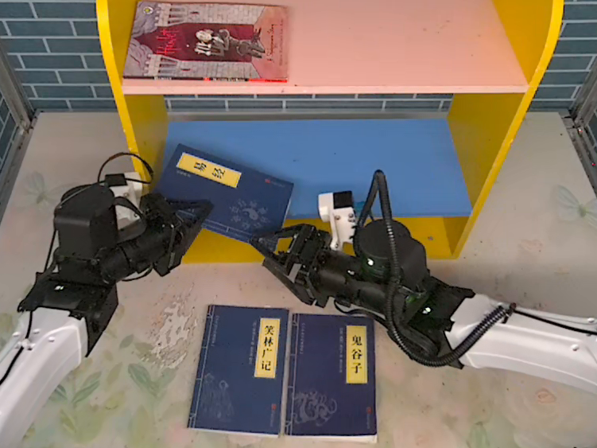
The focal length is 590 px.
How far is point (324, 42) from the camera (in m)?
0.758
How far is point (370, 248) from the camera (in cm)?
63.5
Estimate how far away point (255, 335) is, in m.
0.906
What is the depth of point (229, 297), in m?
0.978
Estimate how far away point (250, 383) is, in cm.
86.2
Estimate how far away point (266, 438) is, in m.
0.816
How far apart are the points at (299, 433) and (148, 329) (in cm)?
28.8
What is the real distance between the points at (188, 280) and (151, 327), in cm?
9.9
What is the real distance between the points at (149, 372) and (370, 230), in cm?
45.6
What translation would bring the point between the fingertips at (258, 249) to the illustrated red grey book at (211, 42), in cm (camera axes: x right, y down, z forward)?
-5.8, -26.8, -4.5
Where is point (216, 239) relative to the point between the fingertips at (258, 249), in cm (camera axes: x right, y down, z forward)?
-5.8, -1.2, 0.9
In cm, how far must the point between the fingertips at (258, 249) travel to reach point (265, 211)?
7.3
